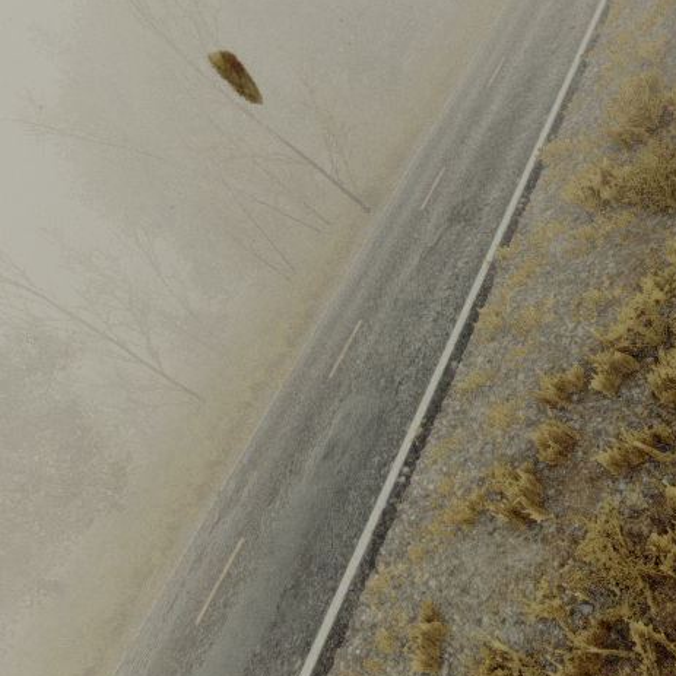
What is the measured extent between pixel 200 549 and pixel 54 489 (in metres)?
11.3

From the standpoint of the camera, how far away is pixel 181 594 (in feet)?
30.9

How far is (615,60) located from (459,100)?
8.55 meters

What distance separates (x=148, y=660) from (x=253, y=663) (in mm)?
4221

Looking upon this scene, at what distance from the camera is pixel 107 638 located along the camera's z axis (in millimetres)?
12296

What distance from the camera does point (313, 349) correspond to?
12.4m

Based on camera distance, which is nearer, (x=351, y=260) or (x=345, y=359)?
(x=345, y=359)

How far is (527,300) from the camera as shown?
19.9 feet

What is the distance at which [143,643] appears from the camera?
967 cm

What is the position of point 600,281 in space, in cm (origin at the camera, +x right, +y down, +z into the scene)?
(301, -64, 511)

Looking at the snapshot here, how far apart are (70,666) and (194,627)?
7422 mm

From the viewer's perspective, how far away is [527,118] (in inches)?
378

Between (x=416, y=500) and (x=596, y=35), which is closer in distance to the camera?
(x=416, y=500)

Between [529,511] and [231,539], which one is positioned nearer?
[529,511]

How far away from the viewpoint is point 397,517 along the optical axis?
217 inches

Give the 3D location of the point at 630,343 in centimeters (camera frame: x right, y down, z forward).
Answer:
(268, 6, 403)

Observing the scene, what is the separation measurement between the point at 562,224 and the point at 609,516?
180 inches

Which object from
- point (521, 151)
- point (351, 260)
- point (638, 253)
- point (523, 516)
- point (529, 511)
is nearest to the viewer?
point (529, 511)

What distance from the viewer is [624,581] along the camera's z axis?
9.00 feet

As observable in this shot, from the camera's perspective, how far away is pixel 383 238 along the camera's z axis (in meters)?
13.2

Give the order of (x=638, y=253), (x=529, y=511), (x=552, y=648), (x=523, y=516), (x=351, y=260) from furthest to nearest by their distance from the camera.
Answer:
(x=351, y=260) > (x=638, y=253) > (x=523, y=516) > (x=529, y=511) > (x=552, y=648)

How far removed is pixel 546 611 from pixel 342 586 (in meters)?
2.88
